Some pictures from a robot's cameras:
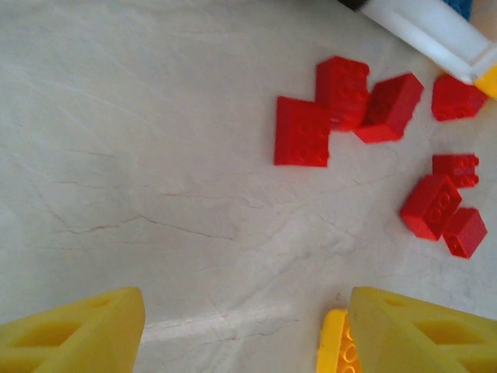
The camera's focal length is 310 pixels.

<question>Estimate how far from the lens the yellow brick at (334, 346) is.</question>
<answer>8.5 inches.</answer>
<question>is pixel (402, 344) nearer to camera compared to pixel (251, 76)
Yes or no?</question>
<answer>yes</answer>
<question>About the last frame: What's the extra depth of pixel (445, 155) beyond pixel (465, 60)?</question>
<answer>Close to 1.7 inches.</answer>
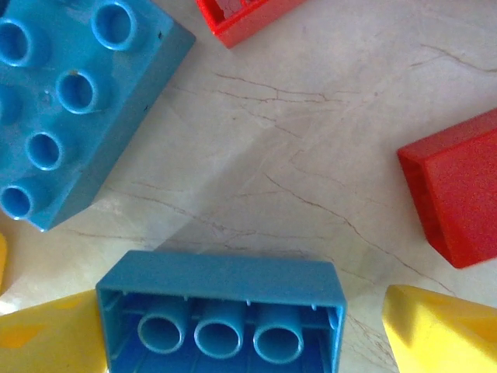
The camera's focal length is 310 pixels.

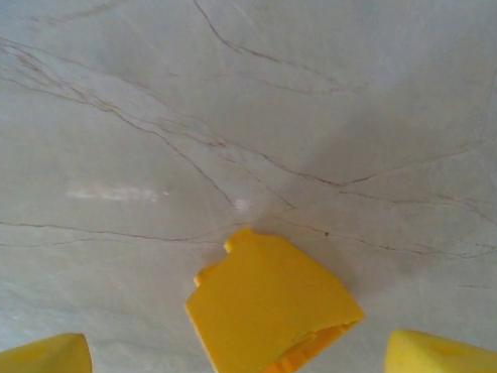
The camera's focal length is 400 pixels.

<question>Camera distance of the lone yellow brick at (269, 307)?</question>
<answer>Approximately 3.8 inches.</answer>
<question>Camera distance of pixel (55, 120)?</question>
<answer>It's 4.4 inches away.</answer>
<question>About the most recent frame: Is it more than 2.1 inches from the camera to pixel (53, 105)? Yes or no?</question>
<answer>yes</answer>
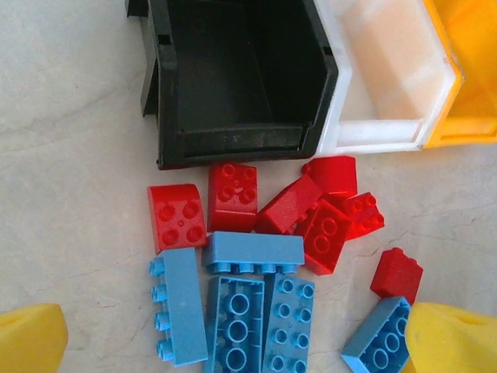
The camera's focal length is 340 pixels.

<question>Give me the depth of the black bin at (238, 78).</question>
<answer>I'd estimate 11.7 inches.</answer>
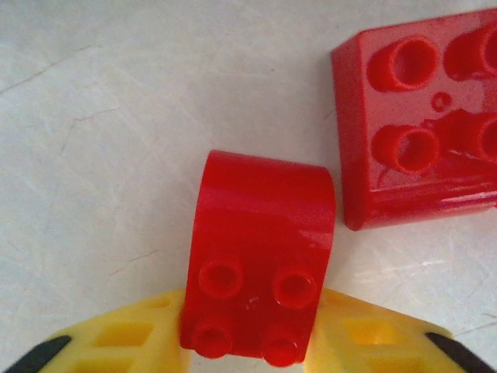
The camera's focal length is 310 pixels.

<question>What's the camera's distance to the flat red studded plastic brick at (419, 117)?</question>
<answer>Close to 2.4 inches.</answer>
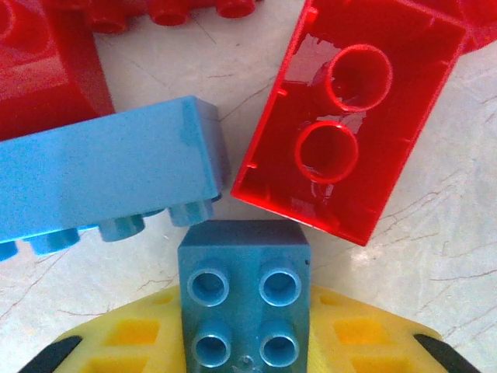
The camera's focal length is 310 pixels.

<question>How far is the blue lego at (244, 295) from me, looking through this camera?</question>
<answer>Approximately 2.8 inches.</answer>
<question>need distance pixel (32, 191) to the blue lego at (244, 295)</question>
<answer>~1.9 inches</answer>
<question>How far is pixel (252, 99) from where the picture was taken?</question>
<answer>Depth: 3.3 inches.</answer>
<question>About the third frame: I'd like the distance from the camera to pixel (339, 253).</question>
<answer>I'd estimate 4.5 inches.</answer>
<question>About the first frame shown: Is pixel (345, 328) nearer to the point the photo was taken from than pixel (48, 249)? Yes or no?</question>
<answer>no</answer>
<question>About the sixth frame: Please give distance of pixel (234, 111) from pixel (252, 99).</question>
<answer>They're about 0.2 inches apart.</answer>
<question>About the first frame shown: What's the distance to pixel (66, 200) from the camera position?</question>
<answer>Roughly 6.3 inches.</answer>
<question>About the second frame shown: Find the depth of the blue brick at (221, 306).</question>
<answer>Somewhere near 3.1 inches.</answer>
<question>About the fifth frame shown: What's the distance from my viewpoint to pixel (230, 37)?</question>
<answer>Depth: 3.0 inches.</answer>
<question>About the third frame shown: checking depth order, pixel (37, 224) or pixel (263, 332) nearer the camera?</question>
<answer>The nearer one is pixel (263, 332).</answer>
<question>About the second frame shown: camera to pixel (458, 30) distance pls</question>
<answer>I'd say 3.0 inches.</answer>
